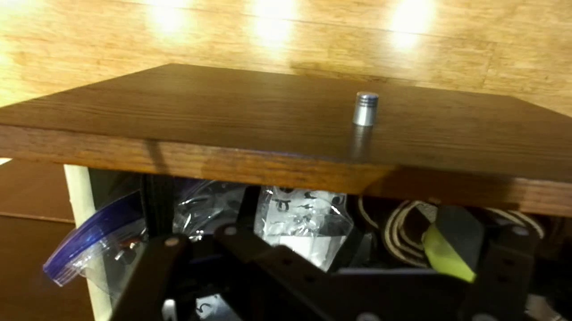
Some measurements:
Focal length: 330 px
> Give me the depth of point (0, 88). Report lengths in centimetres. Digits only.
113.9
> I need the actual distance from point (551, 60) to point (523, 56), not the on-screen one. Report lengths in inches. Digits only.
3.4
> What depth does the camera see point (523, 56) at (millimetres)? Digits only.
1004
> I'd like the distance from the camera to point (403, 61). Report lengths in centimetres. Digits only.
102.8
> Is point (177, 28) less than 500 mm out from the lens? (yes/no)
no
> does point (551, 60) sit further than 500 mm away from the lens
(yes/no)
yes
